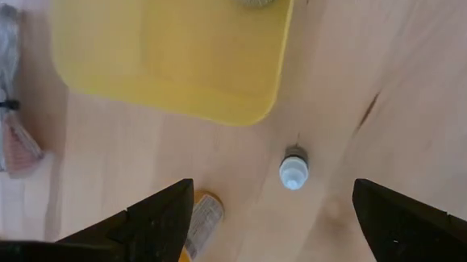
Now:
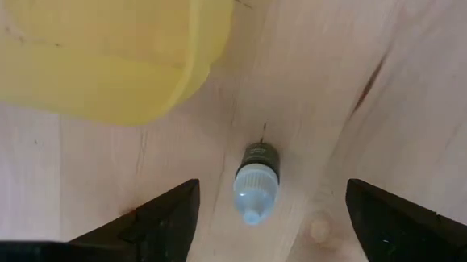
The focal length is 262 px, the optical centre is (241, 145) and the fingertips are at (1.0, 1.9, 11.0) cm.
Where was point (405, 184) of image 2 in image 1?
[395, 177]
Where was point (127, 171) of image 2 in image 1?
[202, 159]
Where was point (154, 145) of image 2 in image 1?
[224, 143]
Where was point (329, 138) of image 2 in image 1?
[342, 144]
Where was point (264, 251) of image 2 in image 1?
[294, 224]
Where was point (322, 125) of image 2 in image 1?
[337, 135]
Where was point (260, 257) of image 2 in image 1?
[290, 228]
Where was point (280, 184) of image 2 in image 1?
[308, 174]
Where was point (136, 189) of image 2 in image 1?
[207, 173]
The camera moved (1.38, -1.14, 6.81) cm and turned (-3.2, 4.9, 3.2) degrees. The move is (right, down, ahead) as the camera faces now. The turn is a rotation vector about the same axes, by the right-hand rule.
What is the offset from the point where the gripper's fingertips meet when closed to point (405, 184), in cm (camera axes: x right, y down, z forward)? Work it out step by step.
In image 1: (395, 177)
Lens distortion: small
Corrected for the turn = (395, 177) rotated by (3.2, -4.9, -3.2) degrees = (367, 154)
Parallax in x = 367 − 405 = -38 px
Pixels from centre = 367 − 241 = 126 px
Depth = (focal length × move right − pixels from centre × move ahead) / parallax = (262 × 1.38 − 126 × 6.81) / (-38) = (361.56 − 858.06) / (-38) = -496.5 / (-38) = 13.1 cm
Right of the camera = (x − centre x) × depth / focal length = (405 − 241) × 13.1 / 262 = 8.2 cm
Down from the camera = (y − centre y) × depth / focal length = (184 − 145) × 13.1 / 262 = 1.9 cm
From the fingertips = (right, down, depth) − fingertips = (8.2, 1.9, 13.1) − (1.0, 1.9, 11.0) = (7.2, 0.0, 2.1) cm
Between the fingers? no
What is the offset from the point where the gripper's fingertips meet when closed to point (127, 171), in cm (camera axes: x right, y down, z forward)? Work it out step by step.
In image 1: (202, 159)
Lens distortion: small
Corrected for the turn = (202, 159) rotated by (3.2, -4.9, -3.2) degrees = (179, 147)
Parallax in x = 179 − 127 = 52 px
Pixels from centre = 179 − 241 = -62 px
Depth = (focal length × move right − pixels from centre × move ahead) / parallax = (262 × 1.38 − (-62) × 6.81) / 52 = (361.56 − (-422.22)) / 52 = 783.78 / 52 = 15.1 cm
Right of the camera = (x − centre x) × depth / focal length = (127 − 241) × 15.1 / 262 = -6.6 cm
Down from the camera = (y − centre y) × depth / focal length = (171 − 145) × 15.1 / 262 = 1.5 cm
From the fingertips = (right, down, depth) − fingertips = (-6.6, 1.5, 15.1) − (1.0, 1.9, 11.0) = (-7.6, -0.4, 4.1) cm
Between the fingers? no
